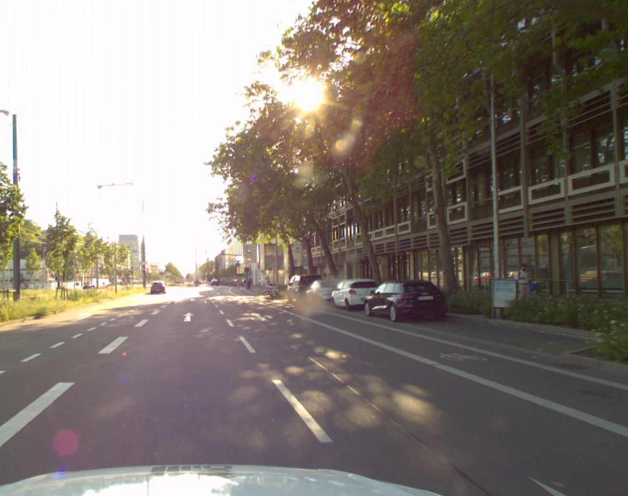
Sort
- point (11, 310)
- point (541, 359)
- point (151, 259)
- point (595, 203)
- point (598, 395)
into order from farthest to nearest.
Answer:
point (151, 259), point (595, 203), point (11, 310), point (541, 359), point (598, 395)

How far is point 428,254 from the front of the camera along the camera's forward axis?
39306 millimetres

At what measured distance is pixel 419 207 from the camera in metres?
40.9

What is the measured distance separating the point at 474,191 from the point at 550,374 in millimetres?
26761

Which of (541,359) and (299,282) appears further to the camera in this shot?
(299,282)

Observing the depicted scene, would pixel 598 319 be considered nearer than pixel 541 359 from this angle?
No

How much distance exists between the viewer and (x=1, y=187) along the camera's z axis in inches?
710

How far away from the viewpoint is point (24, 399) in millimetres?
5580

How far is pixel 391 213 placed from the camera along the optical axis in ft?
150

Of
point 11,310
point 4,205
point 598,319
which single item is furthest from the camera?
point 4,205

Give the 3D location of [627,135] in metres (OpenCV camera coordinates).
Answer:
(11.67, -4.26, 23.88)

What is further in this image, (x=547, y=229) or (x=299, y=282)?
(x=299, y=282)

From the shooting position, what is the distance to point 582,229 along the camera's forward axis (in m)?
26.8

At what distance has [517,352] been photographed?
1155 cm

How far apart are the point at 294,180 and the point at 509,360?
20.7 meters

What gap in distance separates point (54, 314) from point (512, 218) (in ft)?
77.5

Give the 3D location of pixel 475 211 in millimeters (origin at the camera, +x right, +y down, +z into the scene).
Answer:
(8926, -2043, 33553)

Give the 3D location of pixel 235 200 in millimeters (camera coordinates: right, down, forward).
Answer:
(-7291, -4222, 44918)

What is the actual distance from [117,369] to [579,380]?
709 cm

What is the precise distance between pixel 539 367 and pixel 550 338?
4.34 m

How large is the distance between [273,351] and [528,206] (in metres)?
20.0

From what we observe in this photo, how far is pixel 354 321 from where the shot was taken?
18.6 m

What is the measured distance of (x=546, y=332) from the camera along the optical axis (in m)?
14.7
